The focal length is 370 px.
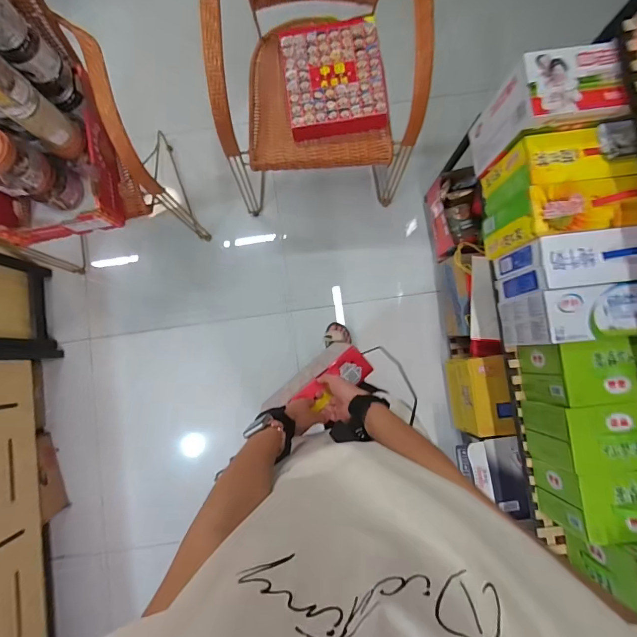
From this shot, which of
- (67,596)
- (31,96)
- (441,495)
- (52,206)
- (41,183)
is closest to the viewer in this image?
(441,495)

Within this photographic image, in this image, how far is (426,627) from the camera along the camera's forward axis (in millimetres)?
185

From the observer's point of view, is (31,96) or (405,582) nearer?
(405,582)

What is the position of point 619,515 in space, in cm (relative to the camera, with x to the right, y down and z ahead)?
(62.4, 40.7, 76.2)

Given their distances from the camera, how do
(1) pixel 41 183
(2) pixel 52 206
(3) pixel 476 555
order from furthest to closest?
(2) pixel 52 206 → (1) pixel 41 183 → (3) pixel 476 555

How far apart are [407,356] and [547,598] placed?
1.292 metres

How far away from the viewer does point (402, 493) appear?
31.3 cm

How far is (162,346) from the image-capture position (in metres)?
1.459

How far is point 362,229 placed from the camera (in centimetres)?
161.6

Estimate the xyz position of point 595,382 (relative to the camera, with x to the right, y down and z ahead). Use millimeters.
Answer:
(596, 138, 793)

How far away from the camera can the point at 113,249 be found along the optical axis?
1378mm

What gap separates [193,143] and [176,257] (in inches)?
18.32

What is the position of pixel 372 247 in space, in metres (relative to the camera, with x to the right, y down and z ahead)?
(0.246, -0.323, 1.656)

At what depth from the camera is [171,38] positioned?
1.342 metres

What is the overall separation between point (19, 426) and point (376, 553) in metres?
1.392

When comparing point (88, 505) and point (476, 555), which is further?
point (88, 505)

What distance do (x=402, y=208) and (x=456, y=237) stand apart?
422mm

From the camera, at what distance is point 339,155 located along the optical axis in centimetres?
105.8

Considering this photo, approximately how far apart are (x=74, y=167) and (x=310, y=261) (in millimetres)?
925

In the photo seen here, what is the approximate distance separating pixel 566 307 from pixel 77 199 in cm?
124.4

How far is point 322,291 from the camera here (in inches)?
67.83

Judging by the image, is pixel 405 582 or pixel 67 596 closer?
pixel 405 582

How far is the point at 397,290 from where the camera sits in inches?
68.01
